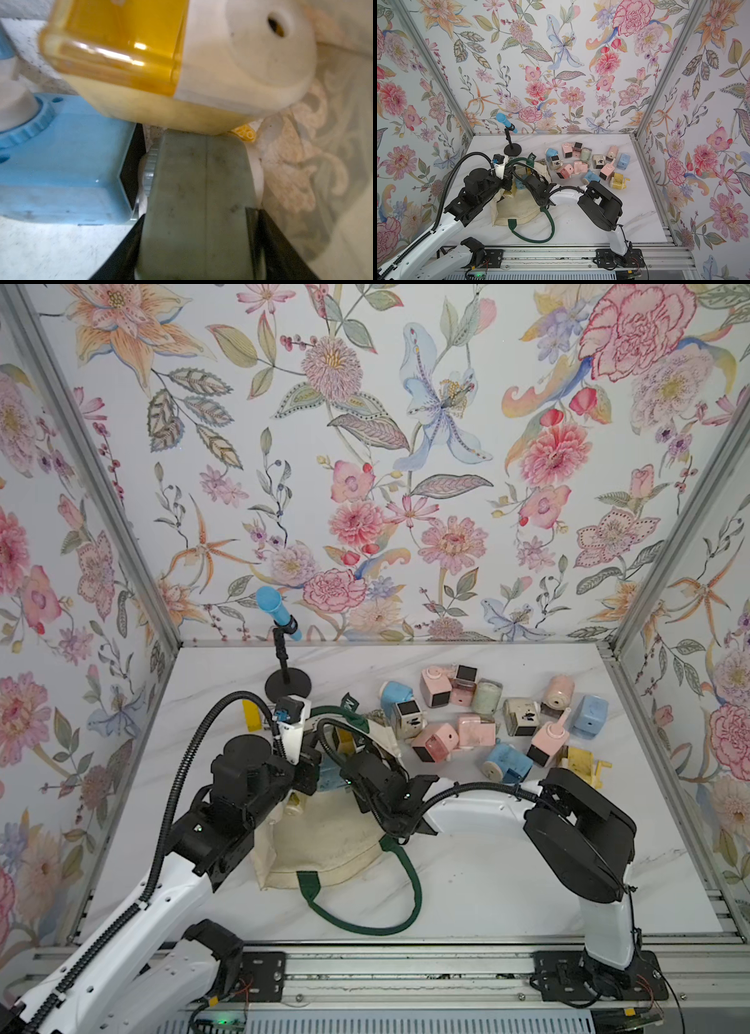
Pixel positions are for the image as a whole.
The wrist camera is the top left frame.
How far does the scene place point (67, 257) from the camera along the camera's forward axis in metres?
0.127

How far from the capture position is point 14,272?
12.2 cm

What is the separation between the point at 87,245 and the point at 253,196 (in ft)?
0.411

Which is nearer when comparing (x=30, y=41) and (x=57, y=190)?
(x=57, y=190)

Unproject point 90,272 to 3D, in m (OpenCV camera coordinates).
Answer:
(-0.068, 0.088, 0.125)

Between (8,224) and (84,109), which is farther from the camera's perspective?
(8,224)

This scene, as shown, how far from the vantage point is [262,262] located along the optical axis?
74mm

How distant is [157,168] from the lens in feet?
0.302

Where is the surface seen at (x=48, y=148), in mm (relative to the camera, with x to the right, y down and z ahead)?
(-64, 4, 81)

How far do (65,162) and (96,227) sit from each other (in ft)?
0.256

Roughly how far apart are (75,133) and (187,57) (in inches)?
2.79

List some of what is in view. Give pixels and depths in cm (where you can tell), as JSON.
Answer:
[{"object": "blue sharpener", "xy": [47, 157], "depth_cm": 7.8}, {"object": "sage green pencil sharpener", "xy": [198, 181]}]

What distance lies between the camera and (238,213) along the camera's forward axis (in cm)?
8.0

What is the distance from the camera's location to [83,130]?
0.290 ft

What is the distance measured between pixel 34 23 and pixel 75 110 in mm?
52

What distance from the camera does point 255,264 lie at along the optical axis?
0.232 feet

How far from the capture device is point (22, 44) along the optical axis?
0.101m

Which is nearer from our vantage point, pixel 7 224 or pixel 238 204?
pixel 238 204
